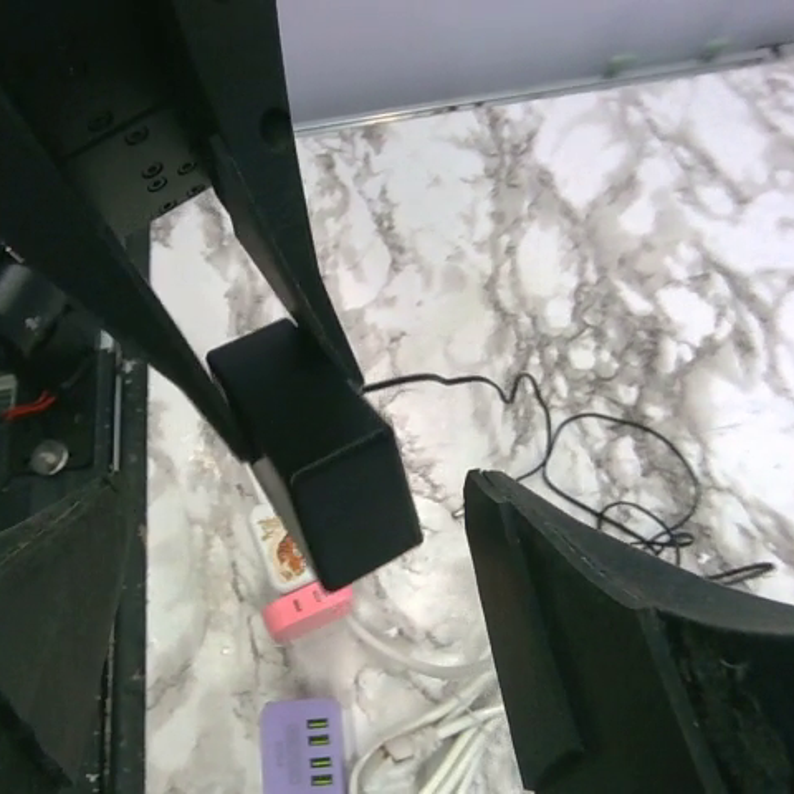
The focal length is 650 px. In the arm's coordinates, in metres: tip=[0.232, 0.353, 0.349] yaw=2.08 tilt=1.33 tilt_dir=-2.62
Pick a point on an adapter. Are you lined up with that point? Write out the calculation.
Adapter: pixel (301, 736)
Spot straight below the gripper: (306, 489)
Offset right in the picture ≈ -0.040 m
Offset up in the picture ≈ -0.057 m
Picture right, in the arm's axes = (cos(yaw), sin(yaw)) = (cos(2.08), sin(2.08)) = (-0.487, 0.873)
Picture up, in the arm's axes = (-sin(yaw), cos(yaw)) = (-0.873, -0.487)
Move = offset right × picture right + offset up × picture up = -0.040 × (-0.487, 0.873) + (-0.057) × (-0.873, -0.487) = (0.069, -0.007) m
Target = tip + move = (0.232, 0.353) + (0.069, -0.007) = (0.301, 0.346) m
Length of the move = √(0.069² + (-0.007)²) = 0.069 m
Lined up (within 0.02 m)? 0.069 ≥ 0.02, so no
